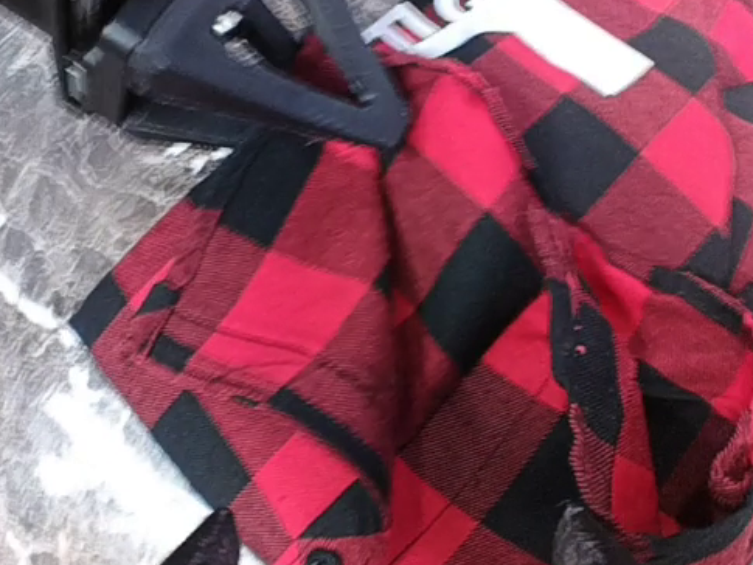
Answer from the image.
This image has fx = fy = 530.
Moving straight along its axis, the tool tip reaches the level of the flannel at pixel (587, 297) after 7.1 centimetres.
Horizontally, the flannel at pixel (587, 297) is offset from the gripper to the right.
